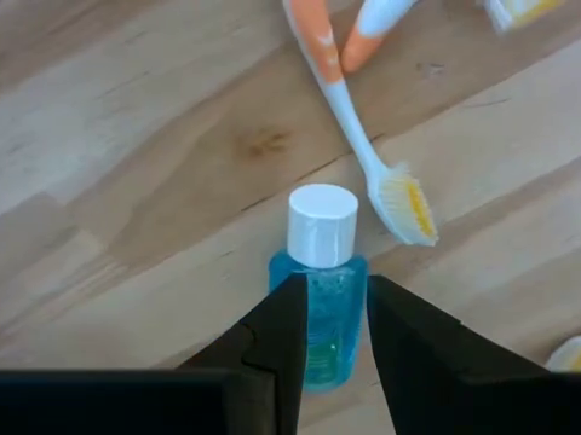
### From the viewpoint of this shot, is the blue tube at column 321, row 290 under 5.2 centimeters away? Yes or no?
no

### What is the distance between the camera and the spot at column 328, row 97? Reply in plain English.
The distance between the lens and the spot at column 328, row 97 is 11.8 centimeters.

### What's the camera depth reading for the spot at column 409, row 32? Reply in plain English.
The spot at column 409, row 32 is at a depth of 11.2 centimeters.

